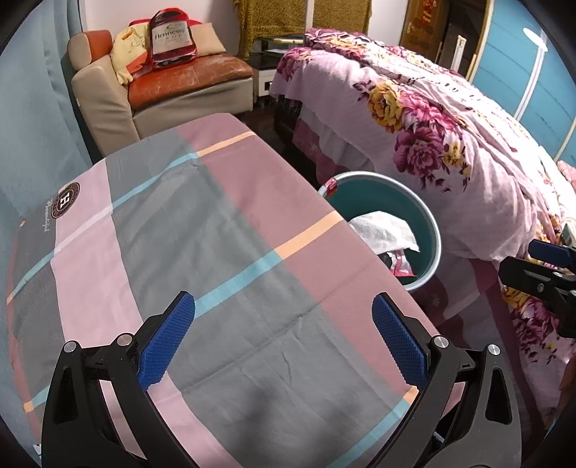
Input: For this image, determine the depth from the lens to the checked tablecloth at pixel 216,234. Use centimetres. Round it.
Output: 24 centimetres
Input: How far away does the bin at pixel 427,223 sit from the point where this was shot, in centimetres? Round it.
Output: 34 centimetres
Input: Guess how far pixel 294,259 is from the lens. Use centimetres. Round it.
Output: 23 centimetres
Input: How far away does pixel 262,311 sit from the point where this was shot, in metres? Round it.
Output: 0.20 metres
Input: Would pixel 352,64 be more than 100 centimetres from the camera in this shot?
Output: No
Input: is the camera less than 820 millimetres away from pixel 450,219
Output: Yes
